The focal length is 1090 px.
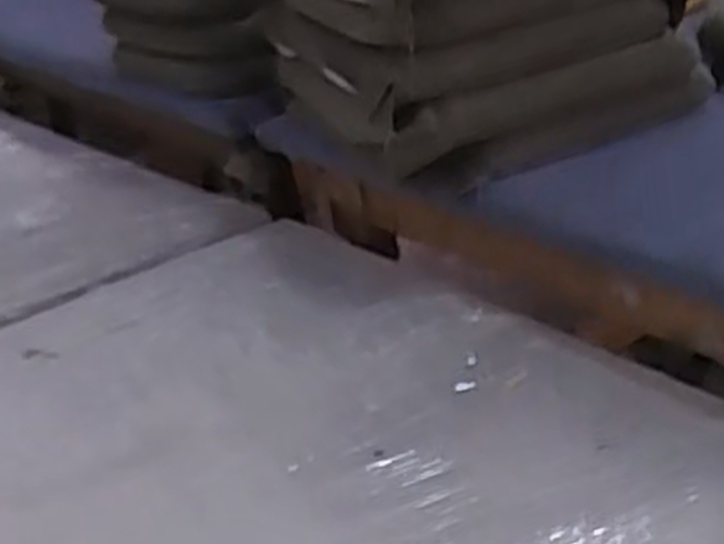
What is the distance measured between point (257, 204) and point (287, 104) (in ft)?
0.690

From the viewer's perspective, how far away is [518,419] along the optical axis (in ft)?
3.661

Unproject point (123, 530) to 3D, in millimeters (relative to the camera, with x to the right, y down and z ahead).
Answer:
(-224, 243, 1018)

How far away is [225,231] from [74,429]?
0.505m

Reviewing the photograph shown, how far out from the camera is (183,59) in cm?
182.3

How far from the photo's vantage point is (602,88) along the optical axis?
1.345m

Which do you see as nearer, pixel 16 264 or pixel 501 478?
pixel 501 478

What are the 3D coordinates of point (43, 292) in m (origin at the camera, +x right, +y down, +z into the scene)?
(-0.441, 0.030, 1.540)

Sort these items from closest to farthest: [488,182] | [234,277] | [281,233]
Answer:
[488,182]
[234,277]
[281,233]

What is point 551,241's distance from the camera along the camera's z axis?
1267mm

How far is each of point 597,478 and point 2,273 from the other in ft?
3.306

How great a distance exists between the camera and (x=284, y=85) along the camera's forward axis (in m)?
1.624

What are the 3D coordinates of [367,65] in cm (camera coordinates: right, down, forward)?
(0.7, -24.1, 131.0)

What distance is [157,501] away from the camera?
1.048 metres

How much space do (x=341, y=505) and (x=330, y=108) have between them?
652mm

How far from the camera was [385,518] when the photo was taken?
3.289 feet

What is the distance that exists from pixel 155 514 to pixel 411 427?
279 mm

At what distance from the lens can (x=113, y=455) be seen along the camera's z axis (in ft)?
3.758

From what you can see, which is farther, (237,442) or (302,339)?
(302,339)

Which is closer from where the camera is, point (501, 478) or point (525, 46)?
point (501, 478)

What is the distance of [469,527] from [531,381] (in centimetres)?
25.7

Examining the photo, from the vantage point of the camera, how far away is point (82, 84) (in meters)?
2.152

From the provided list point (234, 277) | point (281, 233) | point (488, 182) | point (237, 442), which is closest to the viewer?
point (237, 442)
